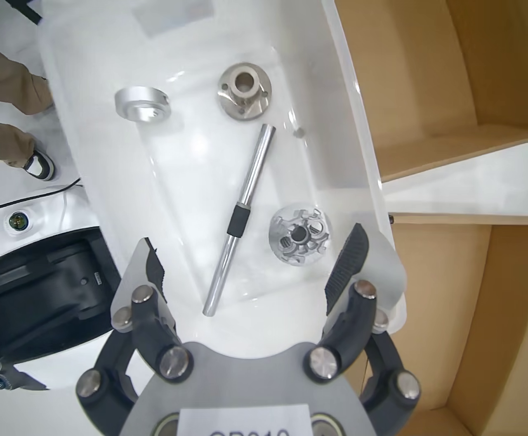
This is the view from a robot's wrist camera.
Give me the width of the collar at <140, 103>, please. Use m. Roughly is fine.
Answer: 0.05 m.
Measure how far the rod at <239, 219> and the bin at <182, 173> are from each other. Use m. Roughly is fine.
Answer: 0.08 m.
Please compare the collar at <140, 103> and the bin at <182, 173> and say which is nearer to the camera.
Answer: The collar.
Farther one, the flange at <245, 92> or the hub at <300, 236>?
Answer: The flange.
